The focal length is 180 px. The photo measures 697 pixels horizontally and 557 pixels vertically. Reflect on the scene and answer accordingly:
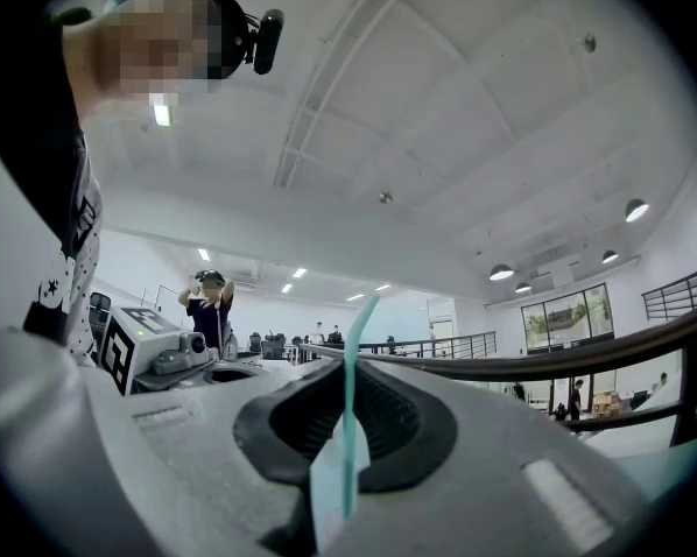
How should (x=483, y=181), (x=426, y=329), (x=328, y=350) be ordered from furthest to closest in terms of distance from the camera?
(x=426, y=329) → (x=483, y=181) → (x=328, y=350)

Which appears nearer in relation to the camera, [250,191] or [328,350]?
[328,350]

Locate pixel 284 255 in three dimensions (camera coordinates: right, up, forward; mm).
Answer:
(-1005, 359, 2671)

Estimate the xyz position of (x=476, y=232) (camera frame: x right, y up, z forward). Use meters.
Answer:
(3.521, 1.254, 4.161)

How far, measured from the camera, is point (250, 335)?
19.640 ft

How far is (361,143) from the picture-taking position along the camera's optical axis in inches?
90.18

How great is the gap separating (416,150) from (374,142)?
747 millimetres

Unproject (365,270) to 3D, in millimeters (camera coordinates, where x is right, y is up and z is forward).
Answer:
(322, 144, 3324)

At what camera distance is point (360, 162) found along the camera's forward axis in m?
2.600

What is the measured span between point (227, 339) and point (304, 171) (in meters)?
2.766

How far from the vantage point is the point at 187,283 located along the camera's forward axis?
5173 mm

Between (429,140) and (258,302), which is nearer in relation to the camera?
(429,140)

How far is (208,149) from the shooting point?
6.222 ft

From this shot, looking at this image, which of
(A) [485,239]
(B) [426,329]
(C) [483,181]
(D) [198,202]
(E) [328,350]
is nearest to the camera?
(E) [328,350]

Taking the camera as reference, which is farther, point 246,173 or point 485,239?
point 485,239

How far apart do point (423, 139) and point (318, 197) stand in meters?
2.077

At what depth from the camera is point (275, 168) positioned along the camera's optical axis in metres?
2.370

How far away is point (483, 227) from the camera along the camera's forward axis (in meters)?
3.951

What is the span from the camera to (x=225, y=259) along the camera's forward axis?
525.0cm

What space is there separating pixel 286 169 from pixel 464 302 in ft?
21.027

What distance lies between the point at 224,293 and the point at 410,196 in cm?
360.2

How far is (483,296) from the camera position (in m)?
5.660

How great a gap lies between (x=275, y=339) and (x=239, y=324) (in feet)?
8.566
